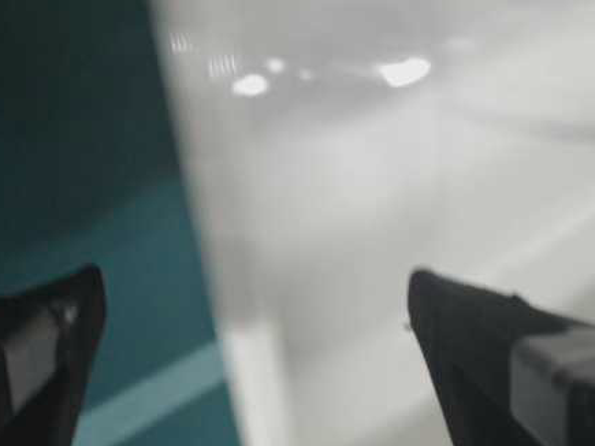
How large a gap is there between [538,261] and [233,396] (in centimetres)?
11.3

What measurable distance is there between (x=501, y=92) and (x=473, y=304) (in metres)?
0.120

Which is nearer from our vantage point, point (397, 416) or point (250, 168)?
point (250, 168)

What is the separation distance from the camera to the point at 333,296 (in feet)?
0.738

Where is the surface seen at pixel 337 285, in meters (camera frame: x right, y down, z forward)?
(0.010, 0.016, 0.224)

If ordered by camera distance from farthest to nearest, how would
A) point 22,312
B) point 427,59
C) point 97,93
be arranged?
1. point 427,59
2. point 97,93
3. point 22,312

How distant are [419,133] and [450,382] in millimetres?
94

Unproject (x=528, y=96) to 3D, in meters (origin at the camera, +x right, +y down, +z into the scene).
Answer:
(0.064, -0.035, 0.245)

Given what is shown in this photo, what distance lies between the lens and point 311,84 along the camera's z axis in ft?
0.646

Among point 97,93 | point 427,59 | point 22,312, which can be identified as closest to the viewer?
point 22,312

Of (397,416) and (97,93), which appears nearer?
(97,93)

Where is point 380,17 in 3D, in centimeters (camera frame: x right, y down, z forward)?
(1.9, -4.8, 20.3)

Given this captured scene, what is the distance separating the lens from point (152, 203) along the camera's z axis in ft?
0.603

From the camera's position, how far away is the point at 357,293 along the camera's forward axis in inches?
9.06

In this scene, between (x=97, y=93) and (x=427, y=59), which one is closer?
(x=97, y=93)

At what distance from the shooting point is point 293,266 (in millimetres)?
213

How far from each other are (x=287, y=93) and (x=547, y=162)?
103 mm

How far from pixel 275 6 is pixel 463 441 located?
98mm

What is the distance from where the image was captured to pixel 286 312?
0.709 ft

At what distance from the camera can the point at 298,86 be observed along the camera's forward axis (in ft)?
0.640

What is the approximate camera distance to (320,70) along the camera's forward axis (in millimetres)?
197

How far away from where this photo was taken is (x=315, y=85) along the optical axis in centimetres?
19.8

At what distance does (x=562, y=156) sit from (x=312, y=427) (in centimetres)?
11.1
